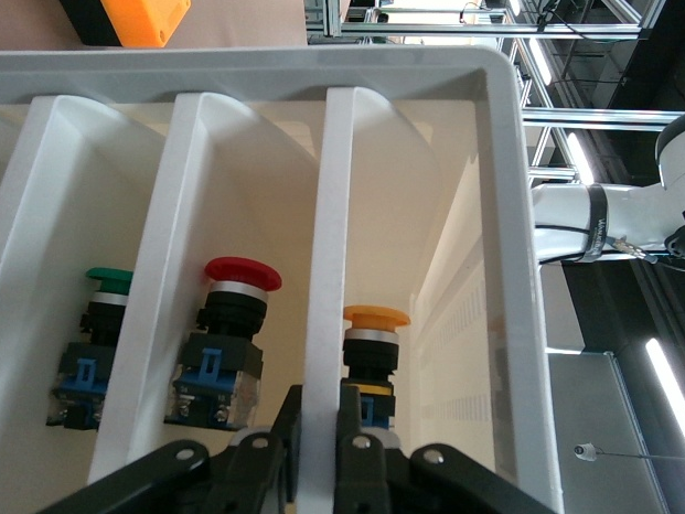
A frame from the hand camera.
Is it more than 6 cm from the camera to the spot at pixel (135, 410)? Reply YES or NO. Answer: YES.
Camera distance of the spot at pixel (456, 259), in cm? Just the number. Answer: 26.4
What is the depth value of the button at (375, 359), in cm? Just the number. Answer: 21.4
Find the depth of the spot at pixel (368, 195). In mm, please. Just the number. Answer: 255
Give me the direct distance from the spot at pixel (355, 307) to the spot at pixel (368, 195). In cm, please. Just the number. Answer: 7.1
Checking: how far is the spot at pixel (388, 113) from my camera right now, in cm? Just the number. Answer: 19.2
